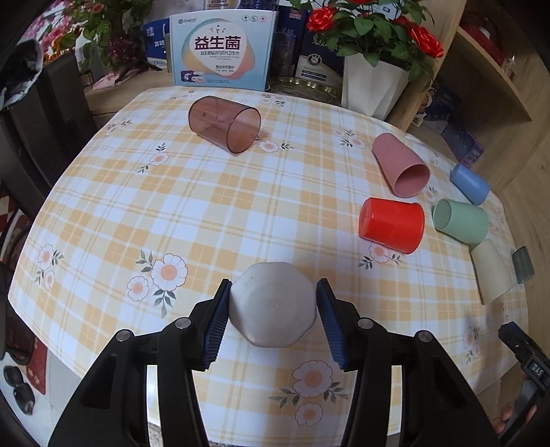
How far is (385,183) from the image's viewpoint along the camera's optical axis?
308 millimetres

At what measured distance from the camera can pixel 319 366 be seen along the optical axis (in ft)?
0.538

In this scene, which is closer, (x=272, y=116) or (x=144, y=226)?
(x=144, y=226)

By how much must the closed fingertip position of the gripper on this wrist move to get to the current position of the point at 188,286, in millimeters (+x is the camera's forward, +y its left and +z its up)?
(55, 81, -21)

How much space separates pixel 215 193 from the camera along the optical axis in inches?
9.73

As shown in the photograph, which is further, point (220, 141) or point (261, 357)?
point (220, 141)

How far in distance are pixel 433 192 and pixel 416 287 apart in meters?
0.233

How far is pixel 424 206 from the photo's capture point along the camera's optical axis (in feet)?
0.985

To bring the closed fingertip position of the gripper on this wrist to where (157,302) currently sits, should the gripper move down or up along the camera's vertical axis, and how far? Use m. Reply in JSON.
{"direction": "down", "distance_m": 0.036}

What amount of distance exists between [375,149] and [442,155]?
0.328 metres

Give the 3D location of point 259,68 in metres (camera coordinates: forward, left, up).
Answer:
(0.423, 0.035, 0.403)

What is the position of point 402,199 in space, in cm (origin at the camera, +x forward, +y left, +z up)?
(29.6, -20.9, 4.7)

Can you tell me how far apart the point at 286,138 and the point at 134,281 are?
0.976ft

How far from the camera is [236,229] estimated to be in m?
0.226

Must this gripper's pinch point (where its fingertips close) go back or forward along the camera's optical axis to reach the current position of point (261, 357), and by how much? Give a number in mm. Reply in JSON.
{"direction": "forward", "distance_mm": 32}

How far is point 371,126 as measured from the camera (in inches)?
15.70

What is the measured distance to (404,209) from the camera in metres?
0.205

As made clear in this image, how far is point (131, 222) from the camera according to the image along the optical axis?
21.0 cm

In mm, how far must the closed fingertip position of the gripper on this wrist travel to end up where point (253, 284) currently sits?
25

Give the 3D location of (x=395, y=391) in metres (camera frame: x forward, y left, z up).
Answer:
(0.149, -0.132, -0.177)

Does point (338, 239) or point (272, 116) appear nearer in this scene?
point (338, 239)

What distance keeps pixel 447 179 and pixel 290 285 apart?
0.517 m

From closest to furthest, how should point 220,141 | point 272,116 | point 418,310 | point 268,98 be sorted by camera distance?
point 418,310 < point 220,141 < point 272,116 < point 268,98

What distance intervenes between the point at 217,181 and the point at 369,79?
39.0 centimetres

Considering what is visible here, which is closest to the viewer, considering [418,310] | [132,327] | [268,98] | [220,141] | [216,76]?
[132,327]

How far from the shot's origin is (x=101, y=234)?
19.5cm

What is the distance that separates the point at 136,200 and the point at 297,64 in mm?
636
